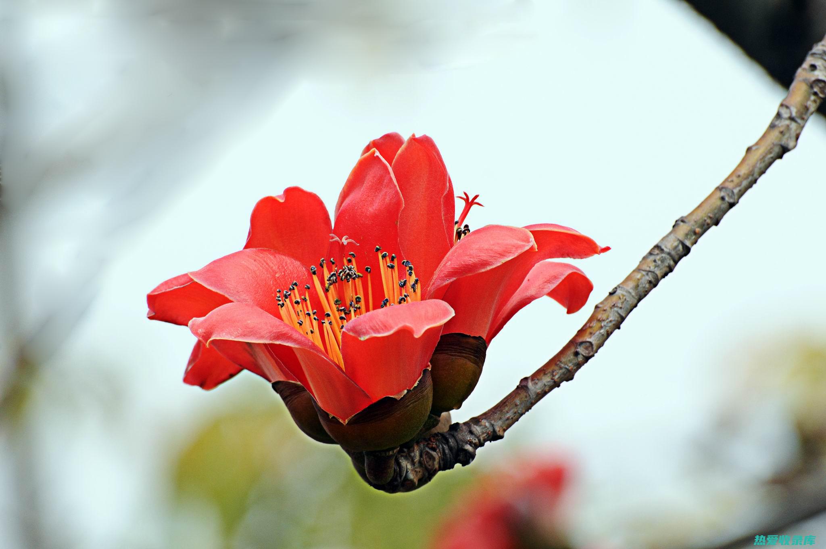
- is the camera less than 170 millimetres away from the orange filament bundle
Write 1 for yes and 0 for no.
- 0
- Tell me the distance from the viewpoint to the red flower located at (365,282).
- ~291 millimetres
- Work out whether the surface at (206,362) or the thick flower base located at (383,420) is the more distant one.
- The surface at (206,362)
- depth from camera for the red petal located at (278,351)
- ~266 millimetres
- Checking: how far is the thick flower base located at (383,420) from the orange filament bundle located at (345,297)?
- ~46 millimetres
